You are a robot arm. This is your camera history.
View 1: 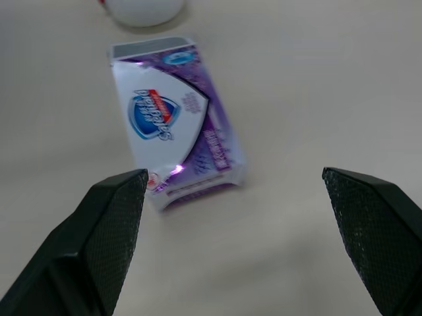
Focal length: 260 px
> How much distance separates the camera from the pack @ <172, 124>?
About 15.5 centimeters.
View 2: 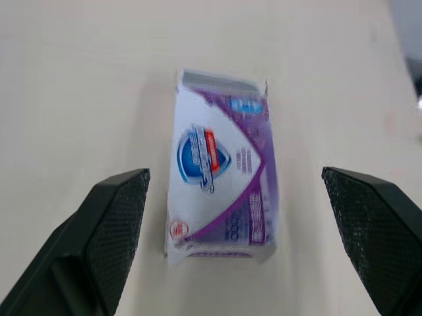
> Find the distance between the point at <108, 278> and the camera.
6.5 centimeters, roughly.
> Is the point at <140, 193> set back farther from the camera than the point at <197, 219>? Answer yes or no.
no
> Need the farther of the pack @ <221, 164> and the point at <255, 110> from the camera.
The point at <255, 110> sits farther back.
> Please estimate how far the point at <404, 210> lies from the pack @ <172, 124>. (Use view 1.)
They're about 12.1 centimeters apart.
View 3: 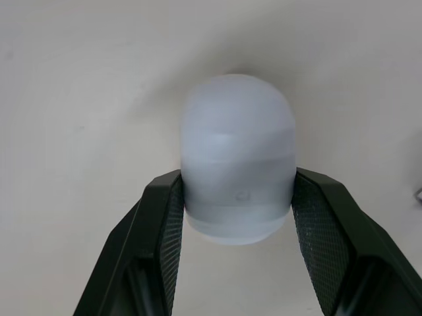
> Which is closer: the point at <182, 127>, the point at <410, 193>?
Going with the point at <182, 127>.
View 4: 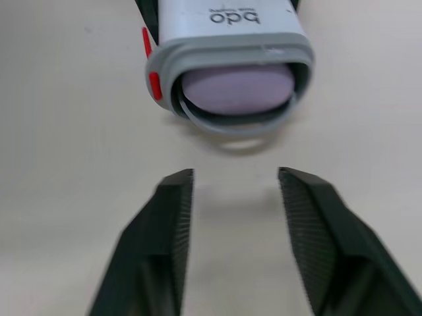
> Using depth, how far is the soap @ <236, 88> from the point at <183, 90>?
About 2.5 centimeters.
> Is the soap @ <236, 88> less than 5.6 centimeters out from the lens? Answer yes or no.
no
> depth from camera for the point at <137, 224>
That's 7.1 centimeters.
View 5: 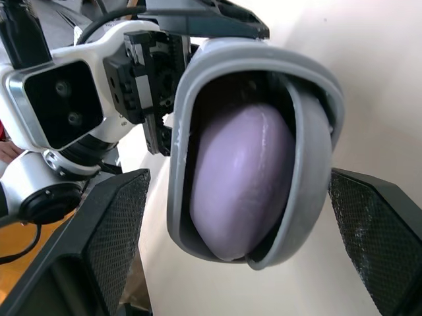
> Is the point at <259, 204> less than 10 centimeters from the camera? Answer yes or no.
yes
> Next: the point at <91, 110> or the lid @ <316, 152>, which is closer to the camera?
The nearer one is the lid @ <316, 152>.
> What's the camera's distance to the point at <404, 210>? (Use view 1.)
Somewhere near 6.4 centimeters.
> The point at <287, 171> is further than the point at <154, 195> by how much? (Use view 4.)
by 3.0 centimeters
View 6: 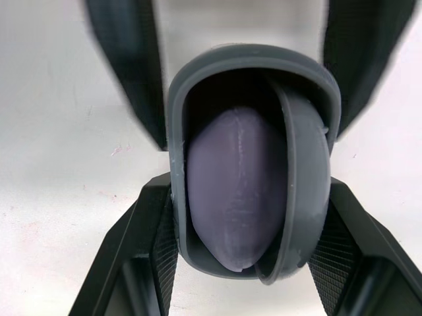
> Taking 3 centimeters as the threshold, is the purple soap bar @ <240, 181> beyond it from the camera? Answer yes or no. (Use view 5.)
yes
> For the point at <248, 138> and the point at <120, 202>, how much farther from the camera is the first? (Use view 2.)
It's 7.0 centimeters deeper.
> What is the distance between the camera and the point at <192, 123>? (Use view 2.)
Roughly 13.9 centimeters from the viewpoint.
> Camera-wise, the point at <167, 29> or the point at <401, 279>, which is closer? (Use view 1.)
It looks like the point at <401, 279> is nearer.
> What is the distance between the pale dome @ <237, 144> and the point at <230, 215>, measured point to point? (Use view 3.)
~2.3 centimeters
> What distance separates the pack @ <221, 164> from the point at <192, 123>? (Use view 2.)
Roughly 2.8 centimeters.
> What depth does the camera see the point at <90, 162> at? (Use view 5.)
Maybe 26.8 centimeters.
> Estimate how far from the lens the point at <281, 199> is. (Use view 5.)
That's 7.0 centimeters.
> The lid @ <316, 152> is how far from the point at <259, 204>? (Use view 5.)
Around 2.1 centimeters.
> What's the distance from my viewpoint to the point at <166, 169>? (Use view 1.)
It's roughly 14.3 centimeters from the lens.
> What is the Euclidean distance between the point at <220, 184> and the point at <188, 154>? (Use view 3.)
Roughly 1.4 centimeters in a straight line.
